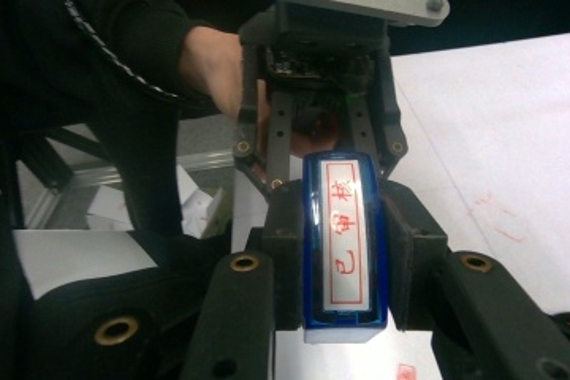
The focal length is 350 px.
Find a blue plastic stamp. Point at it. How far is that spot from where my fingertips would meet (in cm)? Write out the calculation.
Where the fingertips would meet: at (335, 209), depth ≈ 11.2 cm
Blue plastic stamp: at (344, 236), depth ≈ 8.2 cm
Ahead = object depth - fingertip depth = 8.2 - 11.2 = -3.0 cm
Right of the fingertips ≈ 0.0 cm
Down from the fingertips ≈ 0.5 cm
Distance = √(ahead² + right² + down²) = √((-3.0)² + 0.0² + 0.5²) = 3.0 cm
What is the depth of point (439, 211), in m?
0.289
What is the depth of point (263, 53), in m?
0.173
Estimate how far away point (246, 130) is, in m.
0.166
